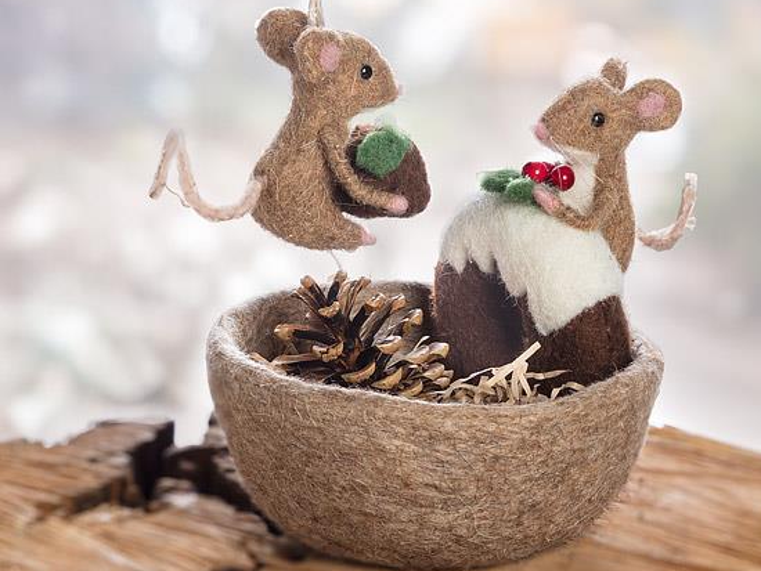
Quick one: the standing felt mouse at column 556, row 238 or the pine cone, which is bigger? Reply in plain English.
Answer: Size-wise, of the standing felt mouse at column 556, row 238 and the pine cone, the bigger one is the standing felt mouse.
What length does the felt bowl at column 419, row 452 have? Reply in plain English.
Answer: Taking its longest dimension, the felt bowl at column 419, row 452 measures about 13.6 centimetres.
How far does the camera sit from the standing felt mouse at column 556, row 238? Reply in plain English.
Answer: The standing felt mouse at column 556, row 238 sits 66.8 centimetres from the camera.
